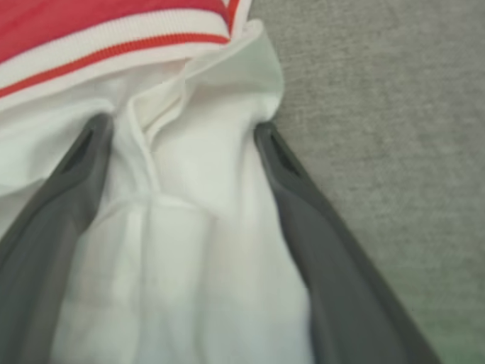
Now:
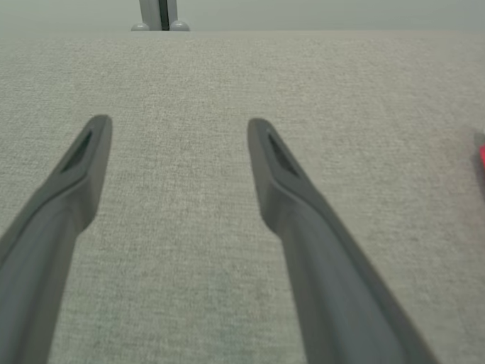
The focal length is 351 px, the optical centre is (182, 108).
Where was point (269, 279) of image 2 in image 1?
[340, 172]
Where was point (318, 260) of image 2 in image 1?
on the gripper
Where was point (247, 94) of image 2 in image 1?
out of view
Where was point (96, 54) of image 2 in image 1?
out of view
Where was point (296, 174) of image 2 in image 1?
on the gripper
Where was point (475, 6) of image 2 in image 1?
out of view
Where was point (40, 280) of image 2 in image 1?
on the gripper
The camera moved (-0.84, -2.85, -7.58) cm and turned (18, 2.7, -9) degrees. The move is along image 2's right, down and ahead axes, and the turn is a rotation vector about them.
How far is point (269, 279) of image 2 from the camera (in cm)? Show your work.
In image 1: (340, 172)
Lens distortion: small
Corrected for the turn = (340, 172) rotated by (-18, -2.7, 9) degrees = (317, 321)
Disparity in x = 317 - 269 = 48 px
Pixels from centre = 317 - 182 = 135 px
Depth = (focal length * move right - pixels from centre * move ahead) / disparity = (351 * (-0.84) - 135 * (-7.58)) / 48 = (-294.84 - (-1023.3)) / 48 = 728.46 / 48 = 15.2 cm
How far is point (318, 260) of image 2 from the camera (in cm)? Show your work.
In image 1: it moves with the camera, so can't triangulate
Depth by eye: about 6.7 cm
